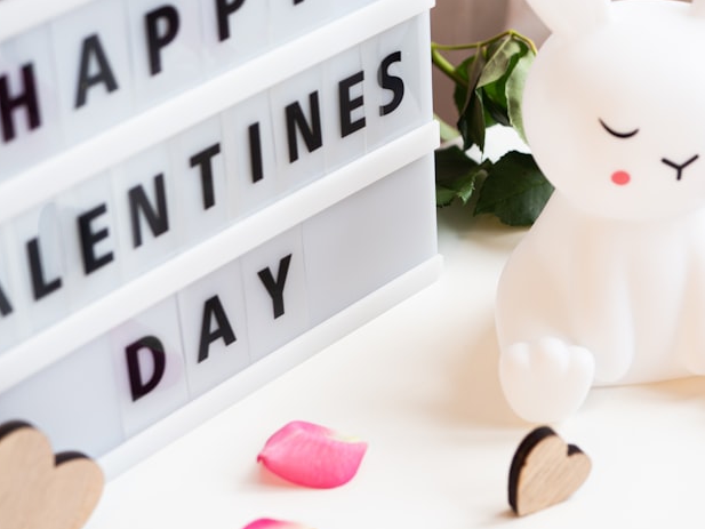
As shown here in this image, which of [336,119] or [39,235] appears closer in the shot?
[39,235]

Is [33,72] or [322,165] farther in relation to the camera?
[322,165]

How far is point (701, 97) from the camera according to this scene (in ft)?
2.04

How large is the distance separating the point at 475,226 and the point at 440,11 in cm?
33

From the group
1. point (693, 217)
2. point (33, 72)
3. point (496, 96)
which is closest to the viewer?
point (33, 72)

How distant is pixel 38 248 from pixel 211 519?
16cm

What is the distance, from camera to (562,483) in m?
0.65

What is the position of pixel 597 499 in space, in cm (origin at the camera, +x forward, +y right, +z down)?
(66, 12, 11)

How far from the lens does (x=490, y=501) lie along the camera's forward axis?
664 mm

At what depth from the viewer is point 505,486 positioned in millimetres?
670

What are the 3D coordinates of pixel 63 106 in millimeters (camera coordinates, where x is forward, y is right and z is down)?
(595, -124, -68)

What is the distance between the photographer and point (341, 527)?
0.66 meters

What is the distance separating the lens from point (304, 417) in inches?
28.4

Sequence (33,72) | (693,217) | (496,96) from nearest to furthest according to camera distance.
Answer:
(33,72), (693,217), (496,96)

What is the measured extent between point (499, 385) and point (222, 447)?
0.15m

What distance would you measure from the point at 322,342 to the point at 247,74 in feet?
0.57

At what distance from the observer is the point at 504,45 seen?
823mm

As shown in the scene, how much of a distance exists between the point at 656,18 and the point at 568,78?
0.05 meters

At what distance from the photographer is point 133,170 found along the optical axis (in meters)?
0.64

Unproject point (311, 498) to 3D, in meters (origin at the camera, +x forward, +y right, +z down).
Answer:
(0.68, -0.02, 0.11)

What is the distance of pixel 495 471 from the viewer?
0.68 m

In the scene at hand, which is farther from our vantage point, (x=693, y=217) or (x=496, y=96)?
(x=496, y=96)

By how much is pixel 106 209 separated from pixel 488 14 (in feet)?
1.95
